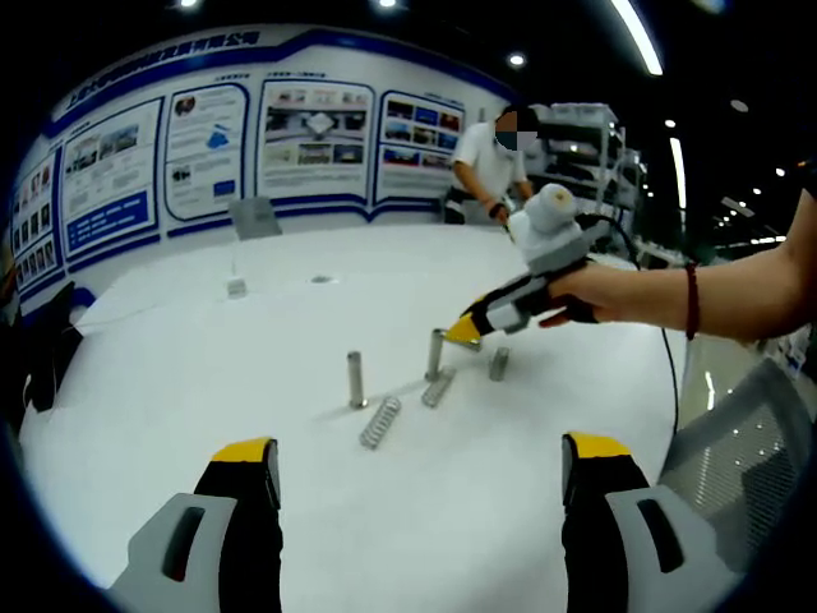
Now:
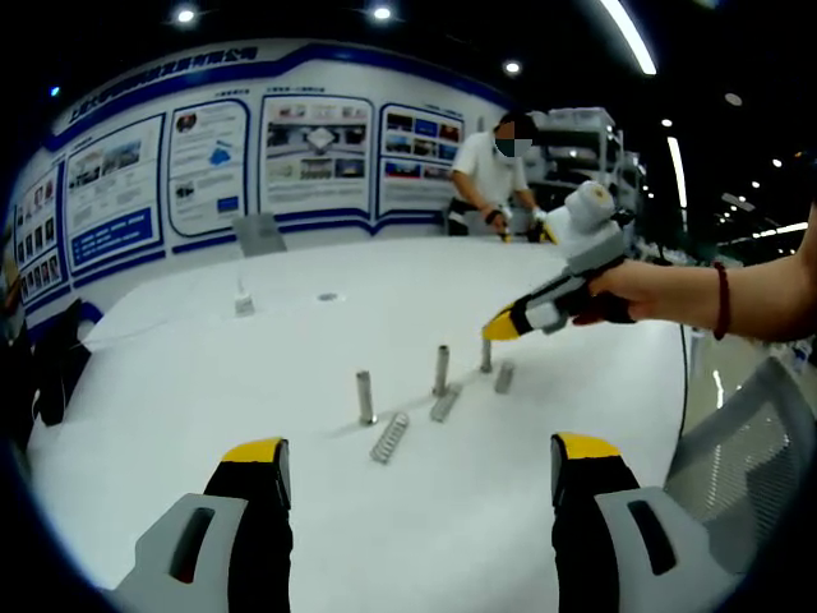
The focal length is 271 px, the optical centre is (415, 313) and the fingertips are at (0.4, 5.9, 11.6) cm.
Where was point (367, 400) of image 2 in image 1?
[357, 382]
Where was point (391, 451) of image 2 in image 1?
[381, 436]
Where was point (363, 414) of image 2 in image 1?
[353, 397]
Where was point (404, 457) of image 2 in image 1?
[395, 444]
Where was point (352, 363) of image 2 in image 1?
[343, 344]
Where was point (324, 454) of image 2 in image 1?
[314, 439]
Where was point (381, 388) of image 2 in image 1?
[371, 371]
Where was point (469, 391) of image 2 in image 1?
[462, 376]
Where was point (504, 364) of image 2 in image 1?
[500, 350]
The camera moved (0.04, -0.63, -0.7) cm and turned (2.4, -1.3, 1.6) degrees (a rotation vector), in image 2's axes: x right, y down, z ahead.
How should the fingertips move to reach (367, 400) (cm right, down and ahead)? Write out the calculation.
In image 1: (357, 382)
Lens distortion: small
Without the rotation = (357, 382) rotated by (-2.4, 1.3, -1.6) degrees = (365, 395)
Parallax in y = 395 - 400 = -5 px, too small to triangulate
Estimated depth ≈ 22.8 cm
Right of the camera ≈ -4.3 cm
Down from the camera ≈ 7.7 cm
From the fingertips = (right, down, depth) - fingertips = (-4.3, 7.7, 22.8) - (0.4, 5.9, 11.6) = (-4.7, 1.8, 11.2) cm
Is that point where the fingertips would close? no
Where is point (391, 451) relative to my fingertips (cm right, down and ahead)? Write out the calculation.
In image 1: (381, 436)
Lens distortion: small
Without the rotation = (381, 436) rotated by (-2.4, 1.3, -1.6) degrees = (390, 450)
Parallax in x = 390 - 391 = -1 px, too small to triangulate
Estimated depth ≈ 21.2 cm
Right of the camera ≈ -2.0 cm
Down from the camera ≈ 12.0 cm
From the fingertips = (right, down, depth) - fingertips = (-2.0, 12.0, 21.2) - (0.4, 5.9, 11.6) = (-2.4, 6.1, 9.6) cm
Is that point where the fingertips would close? no
